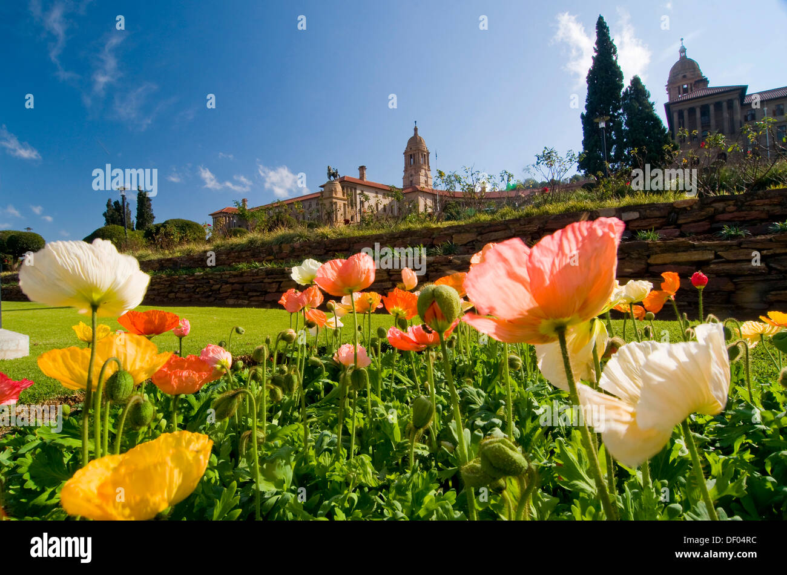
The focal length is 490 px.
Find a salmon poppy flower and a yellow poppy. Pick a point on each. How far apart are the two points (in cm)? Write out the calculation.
Salmon poppy flower: pixel (545, 282), depth ≈ 23.4 cm
Yellow poppy: pixel (138, 478), depth ≈ 23.3 cm
Gap across the image ≈ 21.3 cm
Depth gap = 23.4 - 23.3 = 0.1 cm
Distance = √(gap across the image² + depth gap²) = √(21.3² + 0.1²) = 21.3 cm
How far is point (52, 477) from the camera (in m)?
0.279
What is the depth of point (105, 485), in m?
0.231
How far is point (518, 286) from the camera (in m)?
0.236
